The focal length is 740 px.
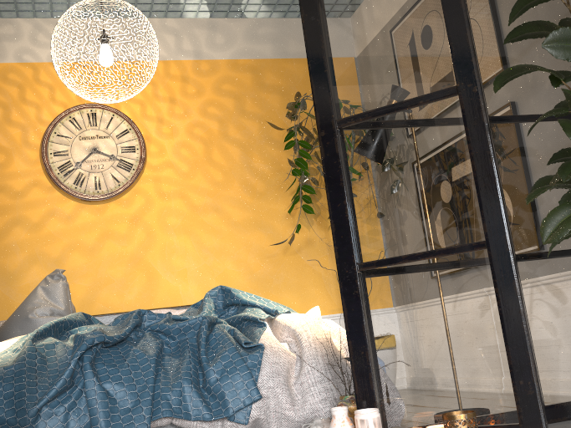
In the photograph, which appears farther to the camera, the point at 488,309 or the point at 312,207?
the point at 312,207

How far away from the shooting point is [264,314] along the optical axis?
3.34 meters

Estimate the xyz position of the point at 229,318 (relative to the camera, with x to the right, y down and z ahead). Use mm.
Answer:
(-258, 478, 3418)

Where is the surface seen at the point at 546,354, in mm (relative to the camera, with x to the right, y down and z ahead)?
(1016, 545, 2920)

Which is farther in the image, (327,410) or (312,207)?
(312,207)

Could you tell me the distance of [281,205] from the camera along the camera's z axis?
557 centimetres

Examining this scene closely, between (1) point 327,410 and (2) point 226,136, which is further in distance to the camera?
(2) point 226,136

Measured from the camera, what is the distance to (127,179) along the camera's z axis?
5261 mm

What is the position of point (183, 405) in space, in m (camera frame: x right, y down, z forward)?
(-0.39, 0.74, 2.87)

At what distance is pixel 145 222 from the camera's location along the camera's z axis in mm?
5268

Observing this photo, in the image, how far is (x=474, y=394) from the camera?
249 cm

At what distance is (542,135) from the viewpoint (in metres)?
3.13

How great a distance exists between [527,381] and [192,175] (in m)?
3.46

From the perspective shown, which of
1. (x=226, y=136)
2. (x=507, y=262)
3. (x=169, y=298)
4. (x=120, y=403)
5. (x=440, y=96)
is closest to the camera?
(x=507, y=262)

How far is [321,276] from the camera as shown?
218 inches

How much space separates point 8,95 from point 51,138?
1.44 ft

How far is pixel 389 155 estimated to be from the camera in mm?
2719

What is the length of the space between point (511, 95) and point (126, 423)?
2.04 m

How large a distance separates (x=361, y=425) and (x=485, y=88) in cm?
149

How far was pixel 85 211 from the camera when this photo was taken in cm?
517

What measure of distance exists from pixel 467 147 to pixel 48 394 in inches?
69.1

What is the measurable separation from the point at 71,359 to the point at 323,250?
118 inches

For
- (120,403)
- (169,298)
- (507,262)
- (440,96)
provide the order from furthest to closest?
(169,298), (120,403), (440,96), (507,262)
